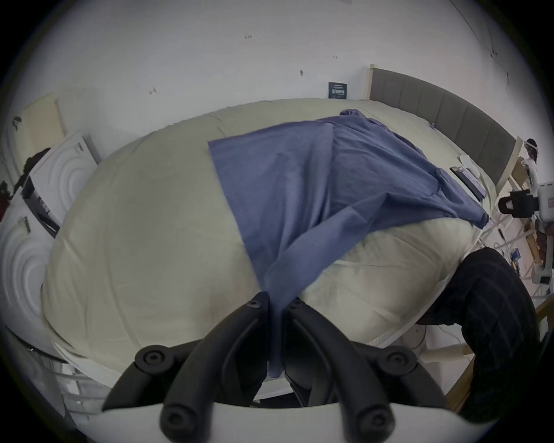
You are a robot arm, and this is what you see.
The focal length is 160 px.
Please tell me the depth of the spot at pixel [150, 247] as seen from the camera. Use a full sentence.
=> From where the picture was taken, the spot at pixel [150, 247] is about 0.205 m away.
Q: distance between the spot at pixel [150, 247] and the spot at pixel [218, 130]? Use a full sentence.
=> Going straight from the spot at pixel [150, 247] to the spot at pixel [218, 130] covers 0.448 m.
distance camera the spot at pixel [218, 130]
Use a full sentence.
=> The distance from the camera to the spot at pixel [218, 130] comes out to 0.482 m.
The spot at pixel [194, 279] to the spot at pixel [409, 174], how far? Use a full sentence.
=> The straight-line distance between the spot at pixel [194, 279] and the spot at pixel [409, 174] is 0.447 m.
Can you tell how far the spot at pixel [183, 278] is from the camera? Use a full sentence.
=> The camera sees the spot at pixel [183, 278] at a depth of 0.176 m.
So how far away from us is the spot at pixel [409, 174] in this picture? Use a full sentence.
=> The camera sees the spot at pixel [409, 174] at a depth of 0.280 m.
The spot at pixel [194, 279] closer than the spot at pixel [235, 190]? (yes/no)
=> yes
